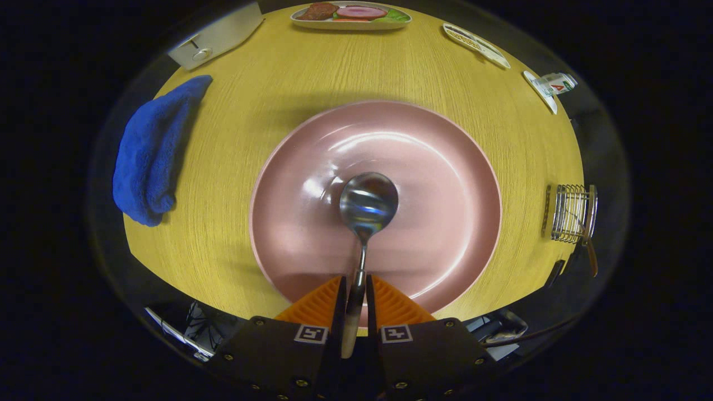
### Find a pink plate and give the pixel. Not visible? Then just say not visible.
[311, 233]

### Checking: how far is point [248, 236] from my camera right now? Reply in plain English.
The camera is 13.8 cm from point [248, 236].

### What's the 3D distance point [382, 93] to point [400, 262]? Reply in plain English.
Approximately 18.3 cm.

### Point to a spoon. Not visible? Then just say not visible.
[367, 208]

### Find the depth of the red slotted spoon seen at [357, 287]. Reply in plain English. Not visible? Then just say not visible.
not visible

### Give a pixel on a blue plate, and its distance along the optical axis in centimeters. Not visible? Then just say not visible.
not visible

